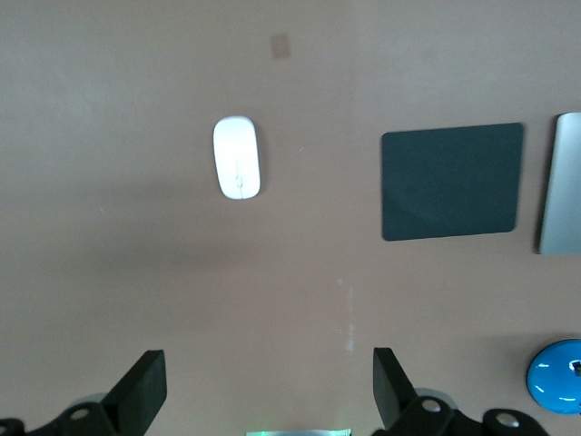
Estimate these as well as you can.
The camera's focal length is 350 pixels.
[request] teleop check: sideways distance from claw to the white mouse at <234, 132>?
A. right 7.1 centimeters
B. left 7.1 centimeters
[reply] B. left 7.1 centimeters
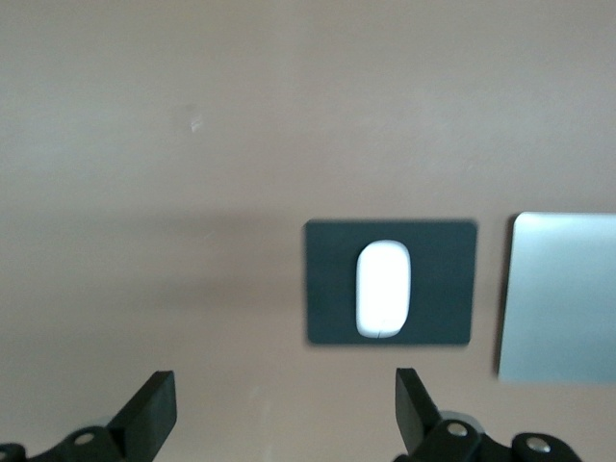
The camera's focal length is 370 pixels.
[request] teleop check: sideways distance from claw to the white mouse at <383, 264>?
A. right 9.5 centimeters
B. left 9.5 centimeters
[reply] A. right 9.5 centimeters
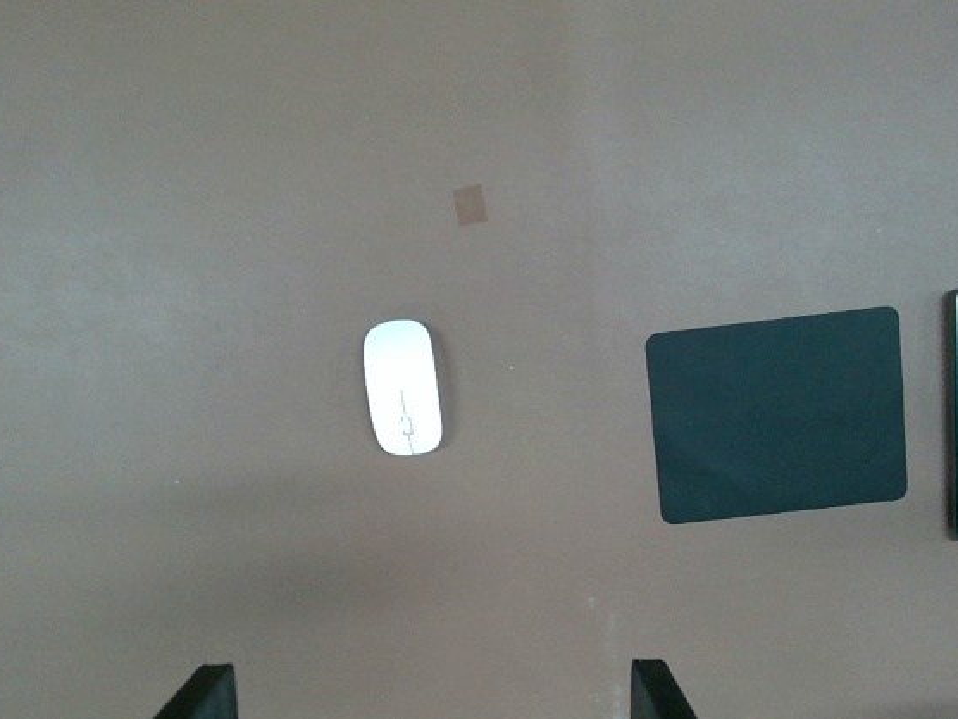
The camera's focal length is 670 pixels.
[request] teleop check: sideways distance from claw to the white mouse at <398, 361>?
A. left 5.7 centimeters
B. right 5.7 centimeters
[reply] A. left 5.7 centimeters
